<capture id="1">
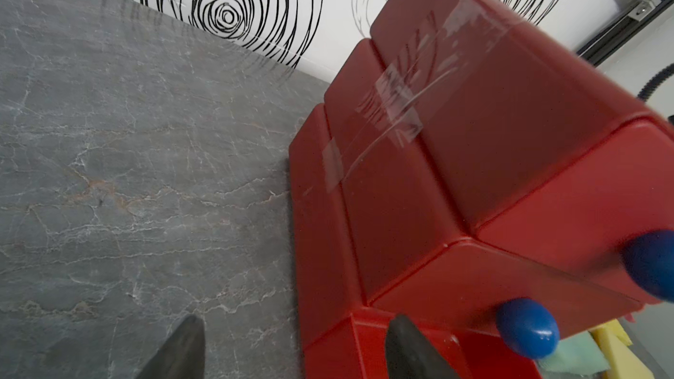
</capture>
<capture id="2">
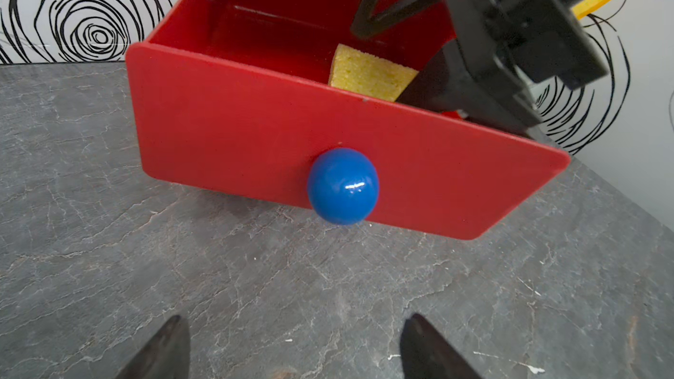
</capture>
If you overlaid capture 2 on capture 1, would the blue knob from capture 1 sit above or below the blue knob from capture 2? below
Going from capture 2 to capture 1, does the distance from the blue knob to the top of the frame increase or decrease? increase
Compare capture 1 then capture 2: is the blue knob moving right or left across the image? left
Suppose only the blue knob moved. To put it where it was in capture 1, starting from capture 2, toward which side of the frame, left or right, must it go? right
